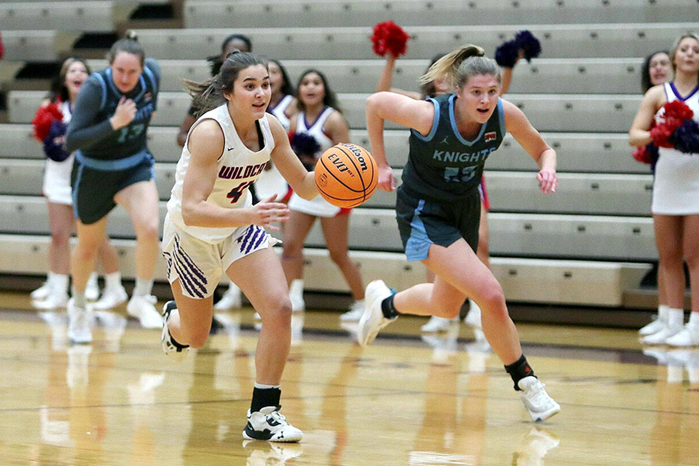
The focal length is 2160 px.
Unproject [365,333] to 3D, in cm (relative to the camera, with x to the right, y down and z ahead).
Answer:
(9, 56, 1199)

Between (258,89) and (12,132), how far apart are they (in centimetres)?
1424

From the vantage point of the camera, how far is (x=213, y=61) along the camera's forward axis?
10515 mm

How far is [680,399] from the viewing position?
34.5 ft

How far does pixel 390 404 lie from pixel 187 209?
2.29m

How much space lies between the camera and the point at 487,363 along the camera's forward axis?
12906 millimetres

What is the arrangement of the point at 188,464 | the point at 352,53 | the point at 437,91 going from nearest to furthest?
the point at 188,464, the point at 437,91, the point at 352,53

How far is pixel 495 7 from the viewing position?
69.9ft

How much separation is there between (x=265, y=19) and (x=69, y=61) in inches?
263

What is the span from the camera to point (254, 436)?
865 centimetres

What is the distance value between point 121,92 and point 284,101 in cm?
329

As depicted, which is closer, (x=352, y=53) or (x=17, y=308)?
(x=17, y=308)

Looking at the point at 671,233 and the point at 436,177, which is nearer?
the point at 436,177

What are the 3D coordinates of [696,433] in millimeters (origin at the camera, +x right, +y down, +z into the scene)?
(1442, 832, 8975)

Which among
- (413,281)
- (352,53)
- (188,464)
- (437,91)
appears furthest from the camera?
(352,53)

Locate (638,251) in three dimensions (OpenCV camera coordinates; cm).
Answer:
(225, 14, 1679)

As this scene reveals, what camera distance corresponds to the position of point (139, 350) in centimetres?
1372

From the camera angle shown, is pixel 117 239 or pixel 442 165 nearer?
pixel 442 165

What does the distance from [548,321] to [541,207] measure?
144 centimetres

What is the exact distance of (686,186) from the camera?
14.2 m

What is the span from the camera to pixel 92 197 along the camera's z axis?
13.8 m

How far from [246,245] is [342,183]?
1.60 feet

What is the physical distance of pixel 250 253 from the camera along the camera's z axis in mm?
8845
